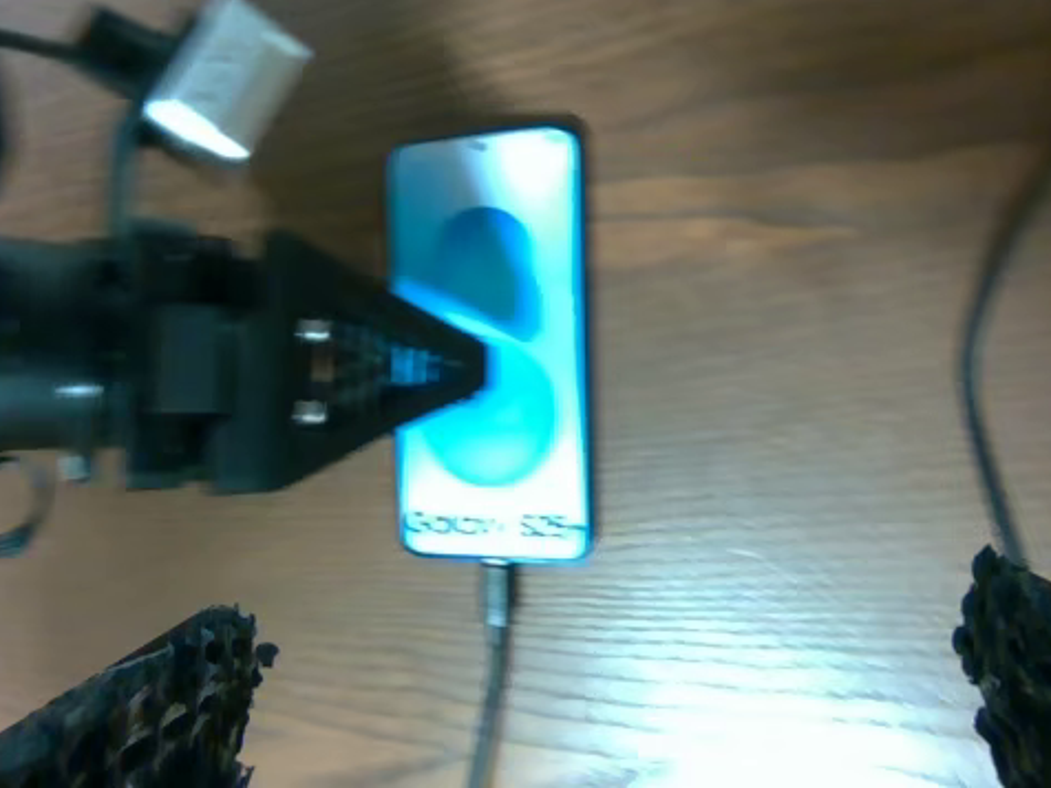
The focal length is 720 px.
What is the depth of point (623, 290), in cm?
25.8
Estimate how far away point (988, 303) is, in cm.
21.8
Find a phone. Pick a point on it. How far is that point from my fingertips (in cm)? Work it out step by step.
Where the fingertips would meet: at (576, 650), depth ≈ 9.5 cm
Phone: at (489, 268), depth ≈ 26.5 cm
Ahead = object depth - fingertip depth = 26.5 - 9.5 = 17.0 cm
Right of the fingertips ≈ -3.3 cm
Down from the fingertips ≈ -7.9 cm
Distance = √(ahead² + right² + down²) = √(17.0² + (-3.3)² + (-7.9)²) = 19.0 cm
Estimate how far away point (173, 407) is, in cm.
16.9
